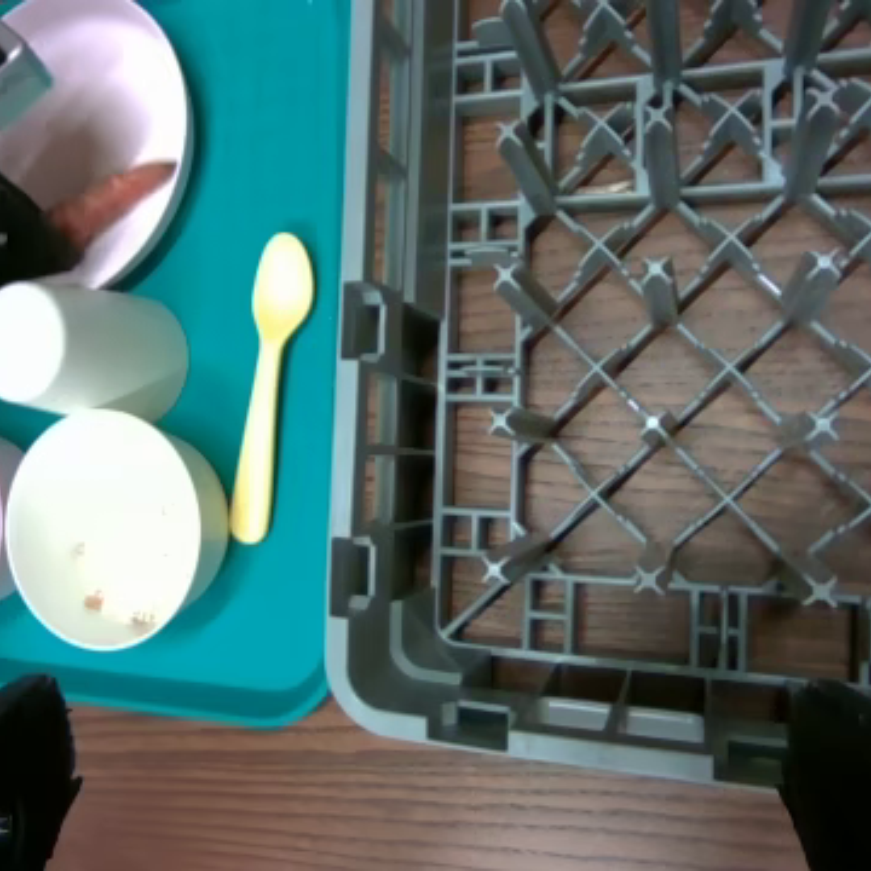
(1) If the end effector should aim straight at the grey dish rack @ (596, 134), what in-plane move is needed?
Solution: Right by 7.3 cm, up by 4.7 cm.
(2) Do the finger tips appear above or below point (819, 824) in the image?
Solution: Above.
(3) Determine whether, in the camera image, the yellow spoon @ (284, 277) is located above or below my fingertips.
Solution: Above.
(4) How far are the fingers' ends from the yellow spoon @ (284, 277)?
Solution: About 33.7 cm.
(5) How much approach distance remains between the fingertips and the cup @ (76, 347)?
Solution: About 27.8 cm.
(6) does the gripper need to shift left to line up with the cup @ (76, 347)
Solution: Yes.
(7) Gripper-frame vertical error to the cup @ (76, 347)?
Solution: Down by 4.5 cm.
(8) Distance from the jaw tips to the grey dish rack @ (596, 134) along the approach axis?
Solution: About 29.8 cm.
